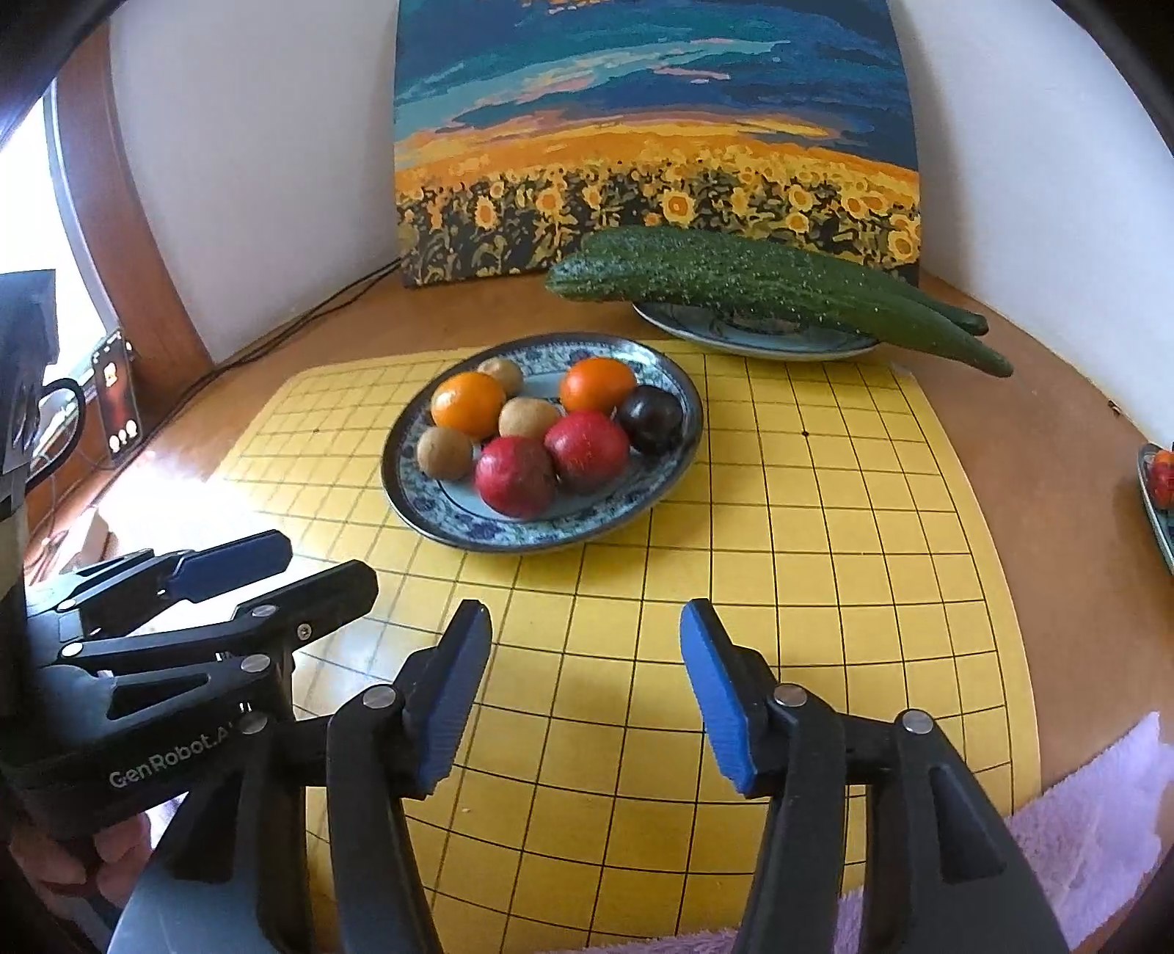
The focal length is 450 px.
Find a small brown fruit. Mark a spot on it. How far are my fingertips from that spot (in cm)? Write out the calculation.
Where the fingertips would meet: at (594, 616), depth ≈ 12.9 cm
Small brown fruit: at (442, 452), depth ≈ 18.4 cm
Forward = object depth - fingertip depth = 18.4 - 12.9 = 5.5 cm
Right of the fingertips ≈ -6.4 cm
Down from the fingertips ≈ -5.3 cm
Straight-line distance = √(forward² + right² + down²) = √(5.5² + (-6.4)² + (-5.3)²) = 10.0 cm
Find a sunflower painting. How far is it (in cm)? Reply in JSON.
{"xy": [548, 124], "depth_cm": 30.0}
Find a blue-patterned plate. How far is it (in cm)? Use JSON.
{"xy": [446, 511], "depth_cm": 18.4}
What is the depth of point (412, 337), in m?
0.328
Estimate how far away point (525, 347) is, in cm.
25.2
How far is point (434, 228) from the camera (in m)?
0.370
